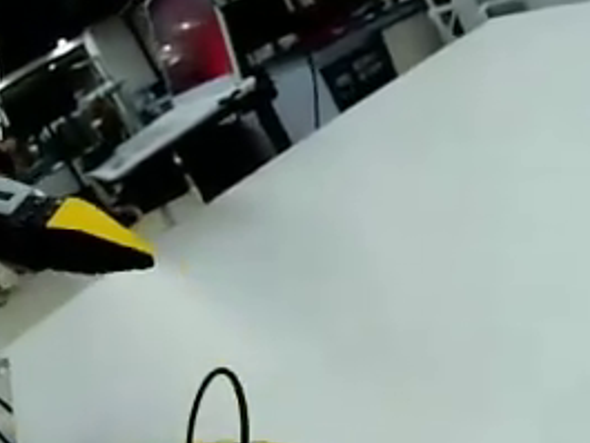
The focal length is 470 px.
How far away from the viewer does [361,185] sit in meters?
0.471

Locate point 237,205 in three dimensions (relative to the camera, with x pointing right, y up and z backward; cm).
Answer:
(-7.1, 1.9, -58.0)

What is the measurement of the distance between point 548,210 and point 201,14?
57.1cm

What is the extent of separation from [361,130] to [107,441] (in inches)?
20.01

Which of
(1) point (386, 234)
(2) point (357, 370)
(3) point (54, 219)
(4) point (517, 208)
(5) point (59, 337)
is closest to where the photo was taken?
(3) point (54, 219)

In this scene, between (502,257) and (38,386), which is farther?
(38,386)

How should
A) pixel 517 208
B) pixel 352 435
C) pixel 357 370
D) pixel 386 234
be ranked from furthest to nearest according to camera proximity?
pixel 386 234 → pixel 517 208 → pixel 357 370 → pixel 352 435

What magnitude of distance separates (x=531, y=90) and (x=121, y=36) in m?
4.653

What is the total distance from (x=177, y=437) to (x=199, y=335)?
0.105 metres

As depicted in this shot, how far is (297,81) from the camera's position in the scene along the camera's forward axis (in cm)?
192.2

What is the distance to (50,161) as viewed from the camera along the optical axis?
3207 mm

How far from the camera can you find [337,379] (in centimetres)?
24.9

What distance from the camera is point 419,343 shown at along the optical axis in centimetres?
24.6

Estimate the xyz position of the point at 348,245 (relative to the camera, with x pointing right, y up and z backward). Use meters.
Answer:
(0.043, -0.020, -0.375)

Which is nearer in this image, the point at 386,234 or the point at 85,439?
the point at 85,439

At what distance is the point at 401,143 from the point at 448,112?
3.58 inches

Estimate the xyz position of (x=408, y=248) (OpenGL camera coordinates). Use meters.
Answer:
(0.083, -0.020, -0.336)

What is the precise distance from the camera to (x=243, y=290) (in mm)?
381

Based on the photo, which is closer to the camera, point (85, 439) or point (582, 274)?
point (582, 274)

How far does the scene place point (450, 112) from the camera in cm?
55.2

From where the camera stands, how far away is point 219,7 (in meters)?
0.612

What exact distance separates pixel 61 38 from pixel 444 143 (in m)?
4.967

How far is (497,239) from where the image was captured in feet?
0.968
